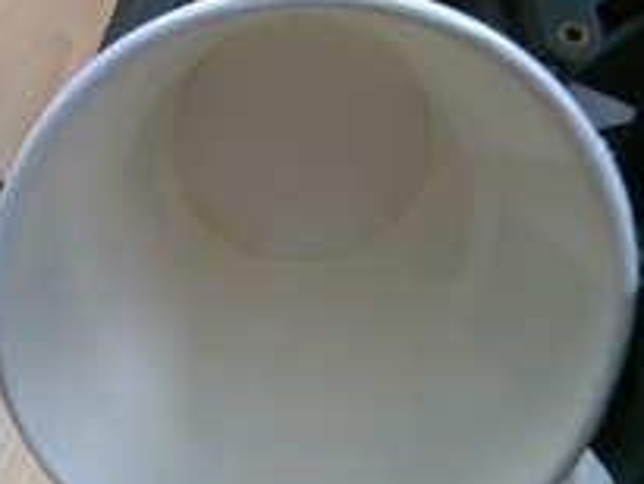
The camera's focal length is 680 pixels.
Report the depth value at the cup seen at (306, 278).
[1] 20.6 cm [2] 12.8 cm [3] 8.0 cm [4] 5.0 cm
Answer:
2
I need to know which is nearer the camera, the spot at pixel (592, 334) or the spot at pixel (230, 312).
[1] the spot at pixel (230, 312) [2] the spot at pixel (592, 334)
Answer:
2
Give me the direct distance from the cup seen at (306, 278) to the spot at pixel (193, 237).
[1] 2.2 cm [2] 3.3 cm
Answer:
1
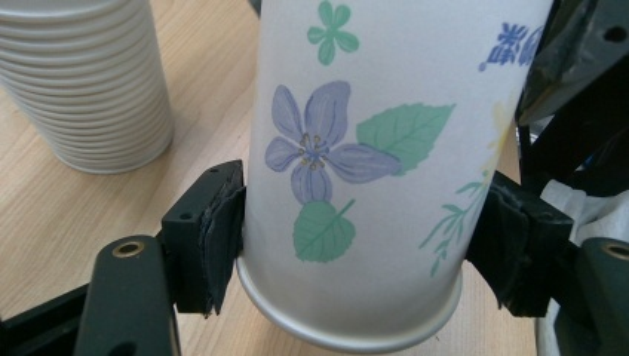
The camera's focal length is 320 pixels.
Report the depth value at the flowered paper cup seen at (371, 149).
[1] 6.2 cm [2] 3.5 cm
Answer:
1
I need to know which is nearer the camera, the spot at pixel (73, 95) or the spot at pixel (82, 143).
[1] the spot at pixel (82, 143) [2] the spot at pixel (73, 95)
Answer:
2
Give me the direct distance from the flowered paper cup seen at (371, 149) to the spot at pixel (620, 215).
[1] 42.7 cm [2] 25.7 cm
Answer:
2
